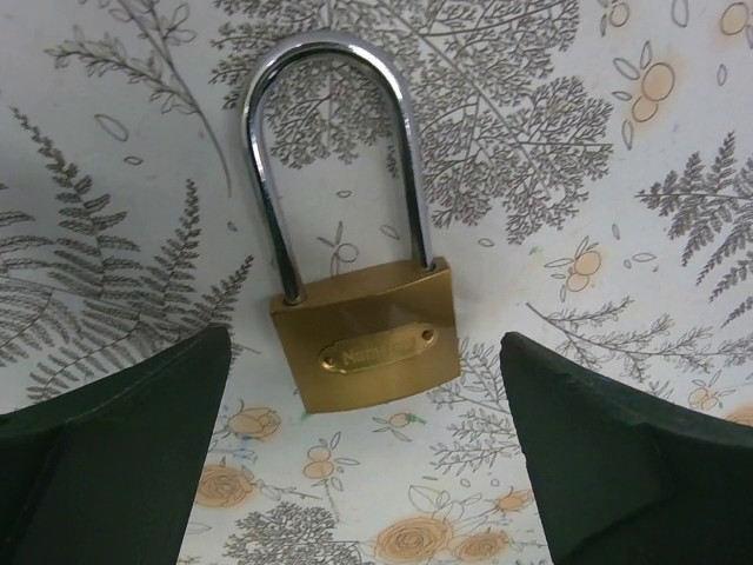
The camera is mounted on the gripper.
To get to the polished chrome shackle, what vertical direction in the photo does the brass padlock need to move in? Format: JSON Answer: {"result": "up"}
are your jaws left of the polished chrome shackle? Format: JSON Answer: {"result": false}
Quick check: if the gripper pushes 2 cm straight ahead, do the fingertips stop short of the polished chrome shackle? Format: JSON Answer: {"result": true}
